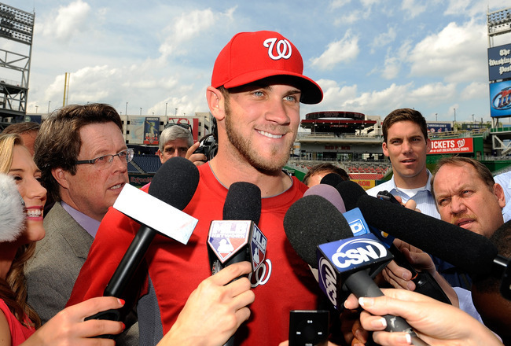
How far does the eyeglasses near (108, 159) extend at its longest? No need to be exact.
around 15 centimetres
From this vantage point, how far off is the red baseball cap near (262, 63)? No need to be exact.
Approximately 74 centimetres.
